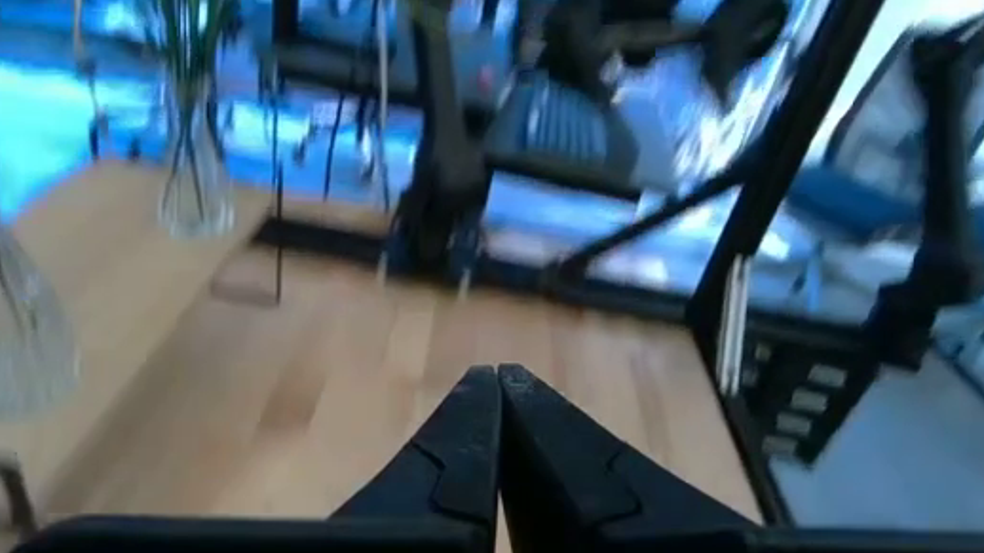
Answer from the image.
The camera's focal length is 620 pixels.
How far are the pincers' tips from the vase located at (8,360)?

Roughly 13.1 in.

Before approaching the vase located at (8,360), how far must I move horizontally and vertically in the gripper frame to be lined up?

Left 9.4 in, down 4.0 in.

